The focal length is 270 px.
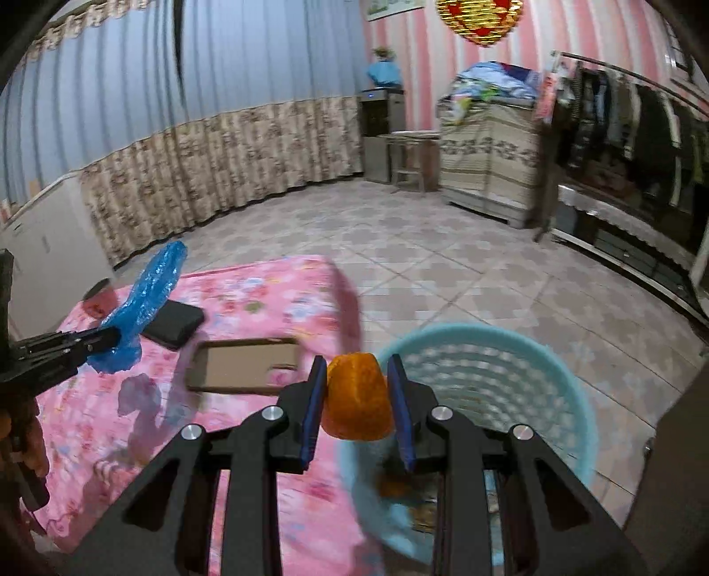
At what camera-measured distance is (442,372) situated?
0.317 metres

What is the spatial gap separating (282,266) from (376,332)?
23.19 inches

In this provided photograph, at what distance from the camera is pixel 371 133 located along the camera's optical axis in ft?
8.257

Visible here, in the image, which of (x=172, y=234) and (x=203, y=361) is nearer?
(x=203, y=361)

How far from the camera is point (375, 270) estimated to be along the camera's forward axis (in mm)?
1326

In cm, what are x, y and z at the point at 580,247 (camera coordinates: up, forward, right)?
(30.9, 143.3, 159.5)

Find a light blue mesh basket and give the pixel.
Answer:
(510, 355)

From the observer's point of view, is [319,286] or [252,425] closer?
[252,425]

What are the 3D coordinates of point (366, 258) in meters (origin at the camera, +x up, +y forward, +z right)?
(0.167, 1.423, 0.057)

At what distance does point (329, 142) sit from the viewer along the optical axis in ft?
8.341

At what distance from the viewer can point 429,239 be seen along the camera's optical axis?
1.564m

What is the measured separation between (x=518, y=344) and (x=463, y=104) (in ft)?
6.200

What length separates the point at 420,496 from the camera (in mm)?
296

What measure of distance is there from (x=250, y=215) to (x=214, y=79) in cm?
134.2

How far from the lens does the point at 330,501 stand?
0.171m

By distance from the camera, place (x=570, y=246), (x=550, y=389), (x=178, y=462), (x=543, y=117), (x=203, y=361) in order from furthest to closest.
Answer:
(x=570, y=246)
(x=543, y=117)
(x=203, y=361)
(x=550, y=389)
(x=178, y=462)

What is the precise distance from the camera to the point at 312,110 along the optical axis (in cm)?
226.9

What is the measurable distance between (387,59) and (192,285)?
293.7 cm
